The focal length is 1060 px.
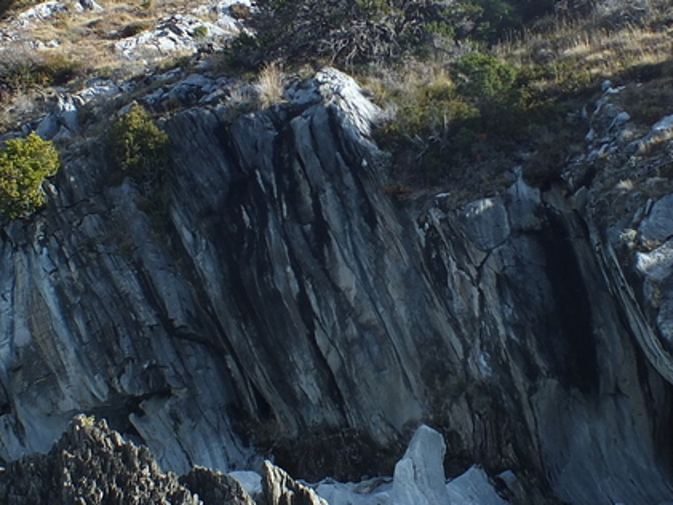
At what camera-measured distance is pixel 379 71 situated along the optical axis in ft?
116

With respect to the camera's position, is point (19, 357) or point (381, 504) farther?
point (19, 357)

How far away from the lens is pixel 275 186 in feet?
107

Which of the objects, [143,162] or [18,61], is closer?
[143,162]

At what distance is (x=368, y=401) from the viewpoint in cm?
3144

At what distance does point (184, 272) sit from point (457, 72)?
10.9 m

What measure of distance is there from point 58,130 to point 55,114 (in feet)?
3.01

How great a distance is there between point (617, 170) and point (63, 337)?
18.7m

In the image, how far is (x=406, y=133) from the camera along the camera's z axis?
103 ft

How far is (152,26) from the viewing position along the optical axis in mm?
50600

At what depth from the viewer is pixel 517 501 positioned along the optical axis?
28701 mm

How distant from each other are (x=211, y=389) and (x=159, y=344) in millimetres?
2241

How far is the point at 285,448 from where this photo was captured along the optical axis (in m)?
33.0

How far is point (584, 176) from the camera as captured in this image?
27.8 metres

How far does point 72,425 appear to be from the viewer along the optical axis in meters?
26.9

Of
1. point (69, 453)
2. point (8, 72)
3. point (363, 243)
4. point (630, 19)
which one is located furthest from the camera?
point (8, 72)

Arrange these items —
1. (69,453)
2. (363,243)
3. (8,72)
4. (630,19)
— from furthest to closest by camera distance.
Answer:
(8,72) > (630,19) > (363,243) > (69,453)

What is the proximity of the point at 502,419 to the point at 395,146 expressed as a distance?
8.40 meters

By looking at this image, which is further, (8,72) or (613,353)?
(8,72)

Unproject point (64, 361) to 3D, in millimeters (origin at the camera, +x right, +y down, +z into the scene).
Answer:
(-8734, 3475, 35302)

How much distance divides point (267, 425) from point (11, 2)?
35.5 metres

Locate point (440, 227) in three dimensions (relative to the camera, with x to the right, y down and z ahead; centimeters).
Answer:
(290, -70, 2951)

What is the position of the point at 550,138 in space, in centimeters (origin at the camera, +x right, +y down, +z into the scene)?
(610, -325, 2987)
